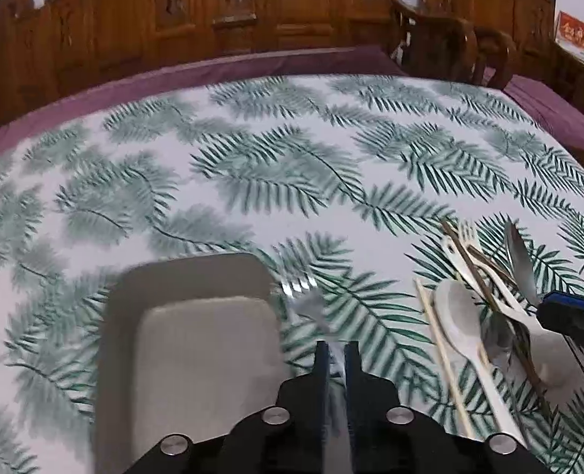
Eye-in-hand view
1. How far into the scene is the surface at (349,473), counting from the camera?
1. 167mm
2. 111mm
1
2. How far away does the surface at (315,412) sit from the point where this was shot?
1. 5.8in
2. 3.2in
2
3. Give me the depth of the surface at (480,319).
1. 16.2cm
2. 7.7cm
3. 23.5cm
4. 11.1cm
3
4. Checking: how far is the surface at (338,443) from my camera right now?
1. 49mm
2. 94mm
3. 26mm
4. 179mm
4
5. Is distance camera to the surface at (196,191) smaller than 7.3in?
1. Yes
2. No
2
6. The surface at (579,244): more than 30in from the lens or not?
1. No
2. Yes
1
